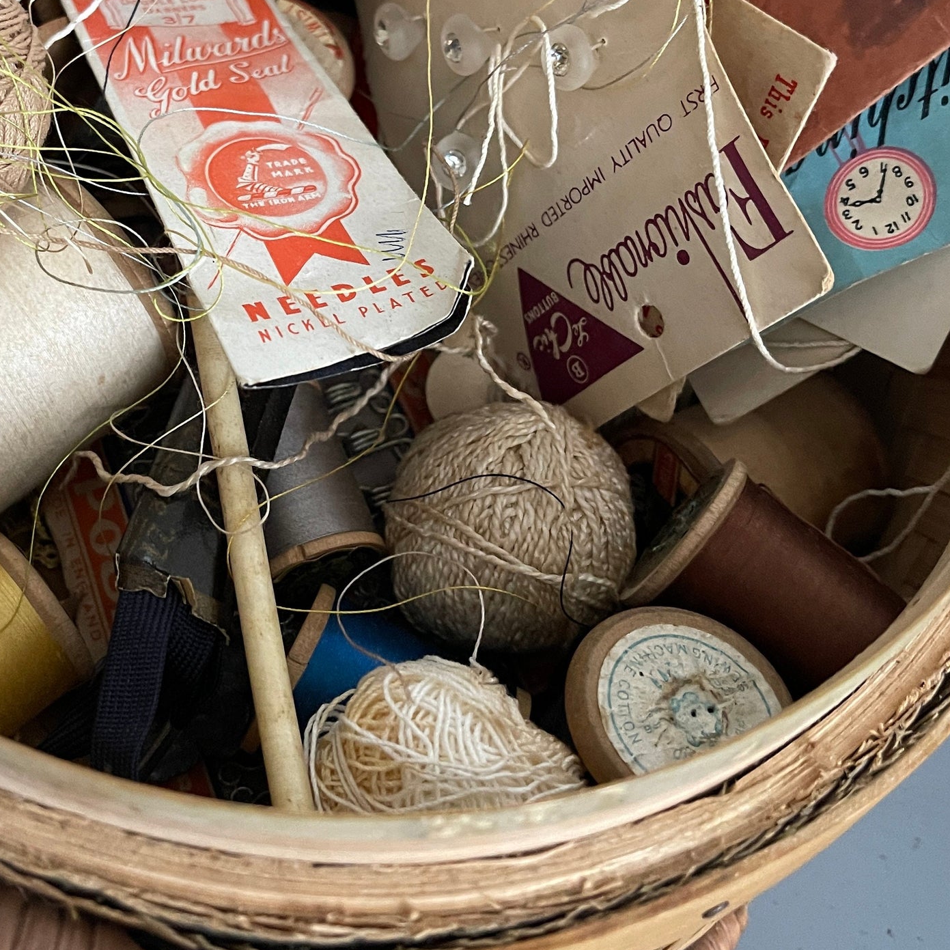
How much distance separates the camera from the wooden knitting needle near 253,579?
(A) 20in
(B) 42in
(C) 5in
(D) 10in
(D) 10in
